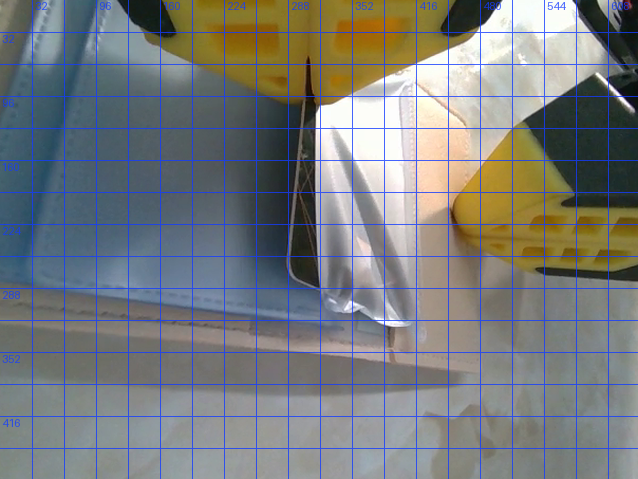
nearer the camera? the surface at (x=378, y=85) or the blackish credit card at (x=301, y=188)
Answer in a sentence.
That's the blackish credit card at (x=301, y=188).
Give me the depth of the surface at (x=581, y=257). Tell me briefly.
Roughly 15.1 cm.
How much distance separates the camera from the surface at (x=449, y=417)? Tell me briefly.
Maybe 14.8 cm.
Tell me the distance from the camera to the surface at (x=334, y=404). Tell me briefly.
Around 11.7 cm.
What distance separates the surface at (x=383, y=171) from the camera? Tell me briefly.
13.6 cm from the camera.
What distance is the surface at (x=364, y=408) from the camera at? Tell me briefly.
Maybe 12.4 cm.
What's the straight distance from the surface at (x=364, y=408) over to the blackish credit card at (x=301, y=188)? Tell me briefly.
About 6.8 cm, straight-line.
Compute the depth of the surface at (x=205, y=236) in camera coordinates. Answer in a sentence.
It's 9.9 cm away.
